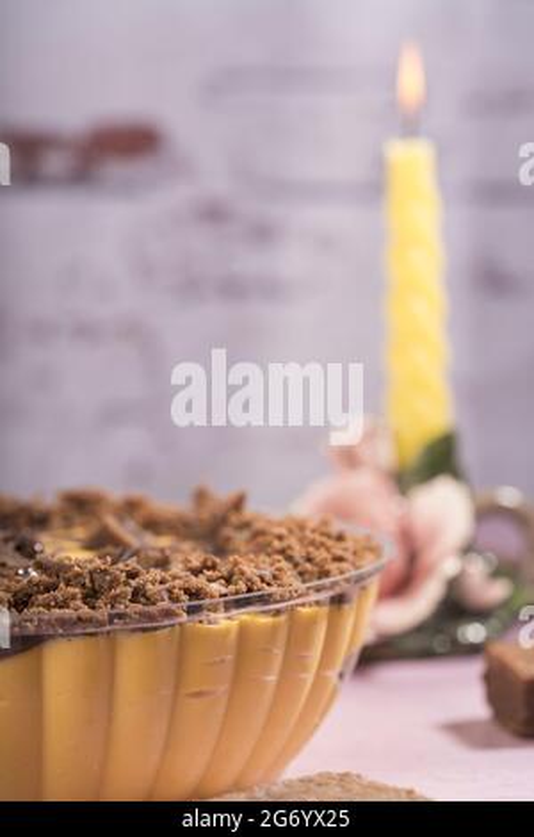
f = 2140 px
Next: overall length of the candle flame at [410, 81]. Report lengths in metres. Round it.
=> 0.03 m
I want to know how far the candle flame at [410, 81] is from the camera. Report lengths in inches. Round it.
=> 34 in
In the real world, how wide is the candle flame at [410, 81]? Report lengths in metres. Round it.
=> 0.01 m
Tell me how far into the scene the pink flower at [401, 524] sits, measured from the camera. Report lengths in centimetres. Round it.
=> 85 cm
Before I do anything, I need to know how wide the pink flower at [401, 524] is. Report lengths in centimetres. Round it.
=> 7 cm
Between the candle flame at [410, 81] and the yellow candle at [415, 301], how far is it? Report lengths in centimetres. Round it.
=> 9 cm
